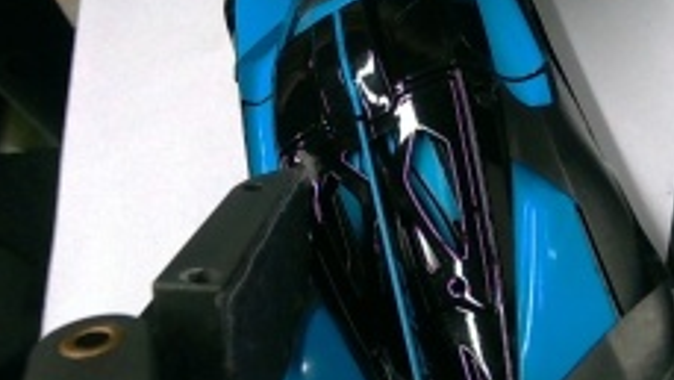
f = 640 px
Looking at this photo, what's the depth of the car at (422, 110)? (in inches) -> I'd say 3.6 inches.
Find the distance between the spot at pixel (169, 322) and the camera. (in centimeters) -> 6.5 centimeters, roughly.
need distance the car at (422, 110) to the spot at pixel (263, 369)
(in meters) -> Around 0.042 meters, point to point.
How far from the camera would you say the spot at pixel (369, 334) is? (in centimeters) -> 8.3 centimeters from the camera.
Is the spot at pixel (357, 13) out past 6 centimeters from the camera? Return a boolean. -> true
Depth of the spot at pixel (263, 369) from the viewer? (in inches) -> Somewhere near 2.9 inches.
